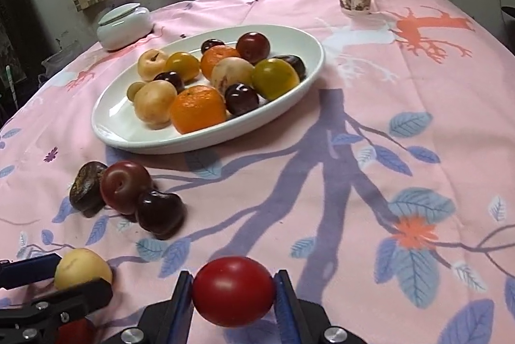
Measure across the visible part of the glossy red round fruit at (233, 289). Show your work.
Actual size ~ 2.8 cm
Endpoints: (233, 256), (233, 326)
Size in the image = 326 - 256 = 70 px
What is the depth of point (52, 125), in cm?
38.6
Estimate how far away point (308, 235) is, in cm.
16.9
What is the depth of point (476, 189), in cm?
14.8
